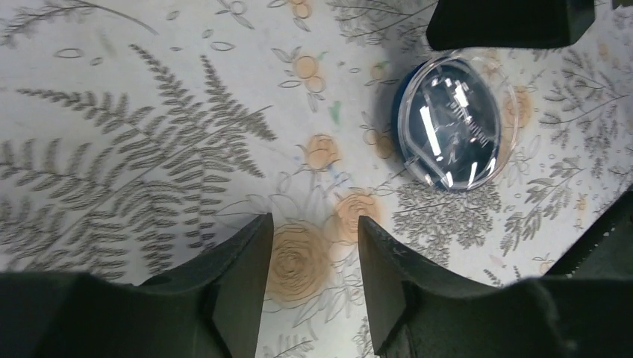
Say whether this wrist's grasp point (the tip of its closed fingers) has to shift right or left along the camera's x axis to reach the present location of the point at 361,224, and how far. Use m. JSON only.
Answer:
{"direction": "right", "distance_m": 0.021}

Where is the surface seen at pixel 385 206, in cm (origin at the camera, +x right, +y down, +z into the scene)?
(3.7, 1.3, 17.9)

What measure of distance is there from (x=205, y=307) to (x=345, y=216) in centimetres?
11.2

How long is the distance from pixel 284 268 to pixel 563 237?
216 mm

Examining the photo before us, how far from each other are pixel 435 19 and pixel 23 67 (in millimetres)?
184

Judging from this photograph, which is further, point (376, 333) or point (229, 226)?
point (229, 226)

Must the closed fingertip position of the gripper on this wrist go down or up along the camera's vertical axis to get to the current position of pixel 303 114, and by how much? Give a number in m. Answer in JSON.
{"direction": "up", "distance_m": 0.053}

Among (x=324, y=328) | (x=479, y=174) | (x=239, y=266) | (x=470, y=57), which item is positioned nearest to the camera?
(x=239, y=266)

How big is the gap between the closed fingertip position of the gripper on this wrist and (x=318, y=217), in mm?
14

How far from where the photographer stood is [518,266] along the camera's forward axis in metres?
0.218

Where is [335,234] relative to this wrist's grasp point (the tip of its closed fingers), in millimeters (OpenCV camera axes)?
(11, 8, 17)

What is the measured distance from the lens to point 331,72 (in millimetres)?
168

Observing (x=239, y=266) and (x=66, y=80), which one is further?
(x=66, y=80)

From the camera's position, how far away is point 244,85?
15.1cm

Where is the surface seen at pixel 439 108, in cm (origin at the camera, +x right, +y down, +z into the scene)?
(6.6, -4.1, 17.5)

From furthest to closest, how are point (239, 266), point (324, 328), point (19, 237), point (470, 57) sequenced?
point (470, 57) > point (324, 328) > point (19, 237) > point (239, 266)

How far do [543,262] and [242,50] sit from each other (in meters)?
0.244

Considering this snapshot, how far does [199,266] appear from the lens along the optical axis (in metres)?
0.085

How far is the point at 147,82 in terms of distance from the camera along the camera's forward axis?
0.445 ft

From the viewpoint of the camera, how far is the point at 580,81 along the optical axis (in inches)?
9.88

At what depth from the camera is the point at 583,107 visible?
25.1cm

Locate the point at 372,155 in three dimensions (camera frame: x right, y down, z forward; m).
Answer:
(0.030, -0.015, 0.177)

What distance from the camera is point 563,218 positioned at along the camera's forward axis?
0.780ft

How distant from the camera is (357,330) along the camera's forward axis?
170 millimetres

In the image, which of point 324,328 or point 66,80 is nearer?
point 66,80

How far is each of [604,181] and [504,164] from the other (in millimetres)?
117

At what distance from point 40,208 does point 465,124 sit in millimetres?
202
